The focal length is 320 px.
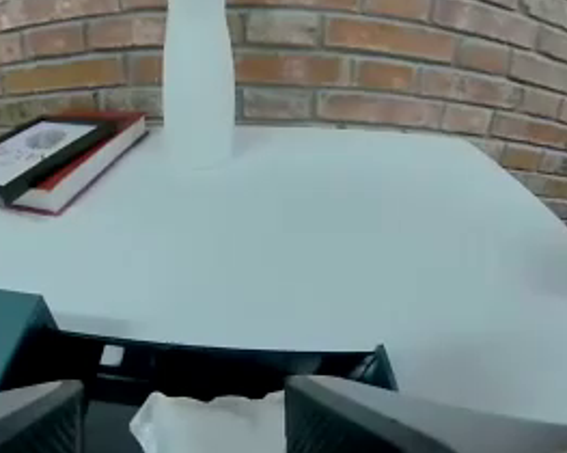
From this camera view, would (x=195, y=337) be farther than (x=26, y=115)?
No

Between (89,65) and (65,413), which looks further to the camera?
(89,65)

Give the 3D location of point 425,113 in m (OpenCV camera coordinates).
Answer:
(0.265, -0.201, 0.591)

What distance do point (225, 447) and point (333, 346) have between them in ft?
0.360

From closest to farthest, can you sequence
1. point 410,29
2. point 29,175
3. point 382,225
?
point 29,175 → point 382,225 → point 410,29

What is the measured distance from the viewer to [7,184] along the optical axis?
24.1 centimetres

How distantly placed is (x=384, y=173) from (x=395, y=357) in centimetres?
28.6

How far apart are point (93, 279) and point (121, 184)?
158mm

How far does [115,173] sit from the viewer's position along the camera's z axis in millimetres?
369

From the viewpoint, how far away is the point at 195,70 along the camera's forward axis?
13.64 inches

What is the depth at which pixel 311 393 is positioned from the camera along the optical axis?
0.254 feet

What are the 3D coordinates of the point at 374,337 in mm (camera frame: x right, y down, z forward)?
(68, 80, 239)

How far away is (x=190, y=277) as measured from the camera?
255 mm

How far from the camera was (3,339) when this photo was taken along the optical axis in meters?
0.107

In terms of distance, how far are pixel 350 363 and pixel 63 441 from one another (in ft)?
0.490

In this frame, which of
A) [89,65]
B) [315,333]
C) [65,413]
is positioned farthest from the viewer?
[89,65]

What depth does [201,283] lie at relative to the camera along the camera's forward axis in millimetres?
253

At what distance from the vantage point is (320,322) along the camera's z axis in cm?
24.2

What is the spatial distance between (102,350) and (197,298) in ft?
0.314

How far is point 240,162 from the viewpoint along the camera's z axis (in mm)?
428

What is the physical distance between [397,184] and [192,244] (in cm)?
28.5

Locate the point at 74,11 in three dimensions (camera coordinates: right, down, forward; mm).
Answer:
(-304, -348, 383)

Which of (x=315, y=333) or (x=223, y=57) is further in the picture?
(x=223, y=57)
